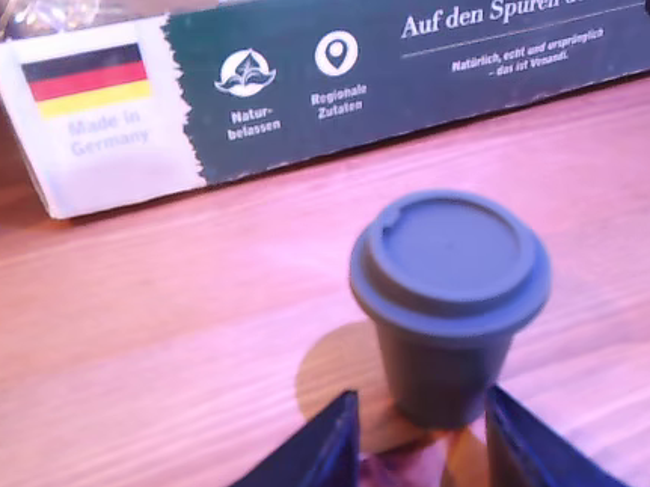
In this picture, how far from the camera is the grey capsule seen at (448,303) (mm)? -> Approximately 107 mm.
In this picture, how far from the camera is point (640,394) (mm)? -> Approximately 142 mm.
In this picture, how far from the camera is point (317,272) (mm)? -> Approximately 178 mm.
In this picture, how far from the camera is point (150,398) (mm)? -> Approximately 151 mm.
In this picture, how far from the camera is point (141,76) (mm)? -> Approximately 177 mm.
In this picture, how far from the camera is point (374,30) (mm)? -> Approximately 192 mm.
